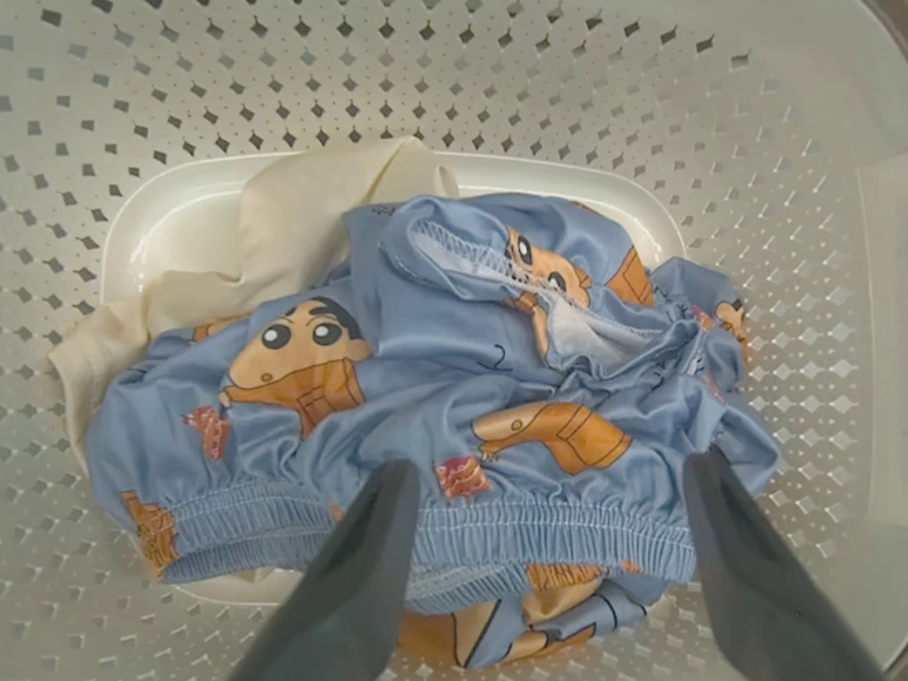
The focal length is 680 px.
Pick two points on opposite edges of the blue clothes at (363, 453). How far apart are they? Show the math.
Real size ≈ 20.2 cm
Edge pixels: (114, 518), (744, 354)
Apparent size = √((744 - 114)² + (518 - 354)²) = 651 px
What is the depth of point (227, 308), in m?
0.20
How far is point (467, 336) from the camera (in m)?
0.17
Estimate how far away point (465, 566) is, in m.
0.17
